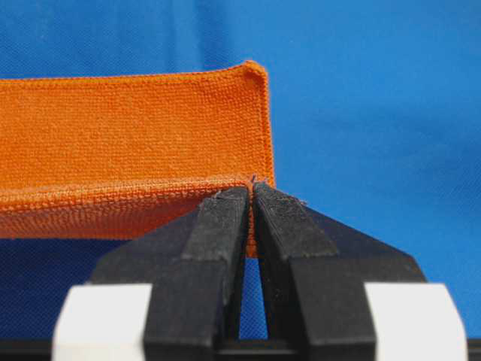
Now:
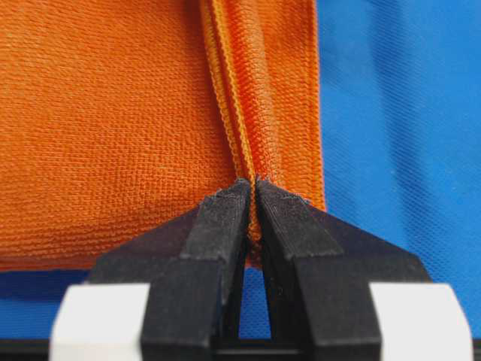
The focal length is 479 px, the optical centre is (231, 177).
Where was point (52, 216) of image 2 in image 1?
out of view
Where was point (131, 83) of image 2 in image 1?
out of view
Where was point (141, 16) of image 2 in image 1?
out of view
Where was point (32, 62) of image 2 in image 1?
out of view
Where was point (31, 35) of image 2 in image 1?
out of view
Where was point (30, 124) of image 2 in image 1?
out of view
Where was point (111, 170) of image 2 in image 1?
out of view
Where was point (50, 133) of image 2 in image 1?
out of view
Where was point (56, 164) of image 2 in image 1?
out of view
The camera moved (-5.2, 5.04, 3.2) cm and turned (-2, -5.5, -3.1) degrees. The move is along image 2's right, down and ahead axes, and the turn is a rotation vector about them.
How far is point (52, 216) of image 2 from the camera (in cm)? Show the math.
In image 1: out of view, so can't triangulate
Depth ≈ 17.6 cm
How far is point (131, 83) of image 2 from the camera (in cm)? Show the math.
In image 1: out of view, so can't triangulate
Depth ≈ 18.9 cm
